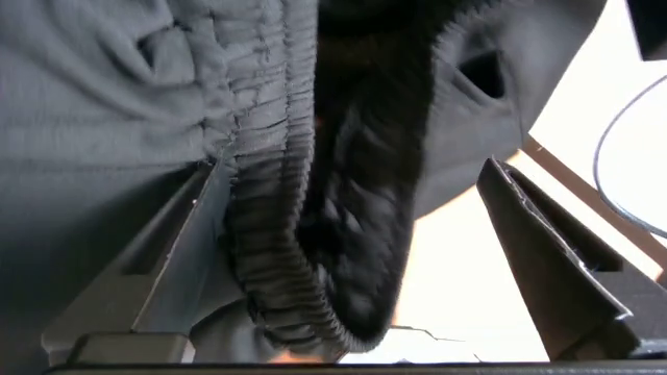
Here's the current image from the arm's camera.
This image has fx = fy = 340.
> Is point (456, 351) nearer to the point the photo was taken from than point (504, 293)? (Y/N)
Y
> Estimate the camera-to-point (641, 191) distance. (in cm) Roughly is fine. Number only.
118
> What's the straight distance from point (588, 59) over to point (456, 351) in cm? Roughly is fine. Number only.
100
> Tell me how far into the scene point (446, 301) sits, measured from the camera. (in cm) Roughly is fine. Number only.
120
